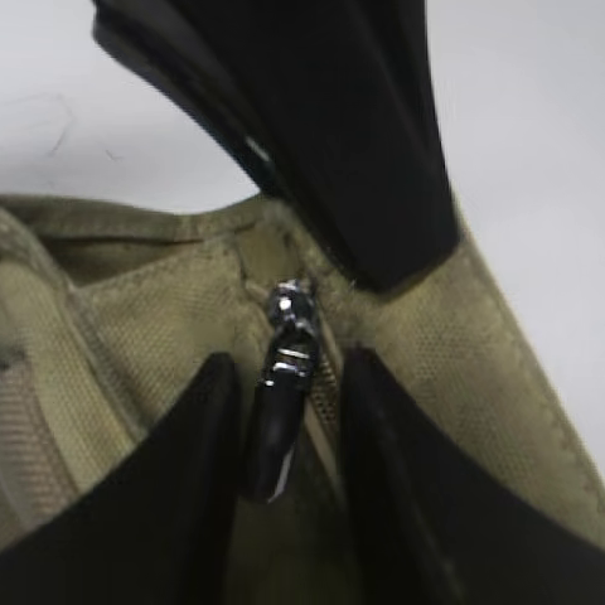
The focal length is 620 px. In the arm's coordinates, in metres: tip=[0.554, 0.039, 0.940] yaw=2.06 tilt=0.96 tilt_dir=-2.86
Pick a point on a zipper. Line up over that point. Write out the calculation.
Zipper: pixel (293, 330)
Going straight down, the gripper lands at: (287, 413)
Error right in the picture: about 0.000 m
Error up in the picture: about 0.018 m
Picture right, in the arm's axes = (cos(yaw), sin(yaw)) = (cos(2.06), sin(2.06)) = (-0.470, 0.883)
Picture up, in the arm's axes = (-sin(yaw), cos(yaw)) = (-0.883, -0.470)
Move = error right * picture right + error up * picture up = 0.000 * (-0.470, 0.883) + 0.018 * (-0.883, -0.470) = (-0.016, -0.008) m
Goal = tip + move = (0.554, 0.039) + (-0.016, -0.008) = (0.538, 0.031) m
Distance to move = sqrt((-0.016)^2 + (-0.008)^2) = 0.018 m
Already lined up (within 0.02 m)? 0.018 < 0.02, so yes
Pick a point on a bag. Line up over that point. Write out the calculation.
Bag: pixel (145, 328)
Going straight down, the gripper lands at: (287, 413)
Error right in the picture: about -0.029 m
Error up in the picture: about 0.020 m
Picture right, in the arm's axes = (cos(yaw), sin(yaw)) = (cos(2.06), sin(2.06)) = (-0.470, 0.883)
Picture up, in the arm's axes = (-sin(yaw), cos(yaw)) = (-0.883, -0.470)
Move = error right * picture right + error up * picture up = -0.029 * (-0.470, 0.883) + 0.020 * (-0.883, -0.470) = (-0.004, -0.035) m
Goal = tip + move = (0.554, 0.039) + (-0.004, -0.035) = (0.550, 0.004) m
Distance to move = sqrt((-0.004)^2 + (-0.035)^2) = 0.035 m
Already lined up (within 0.02 m)? 0.035 >= 0.02, so no
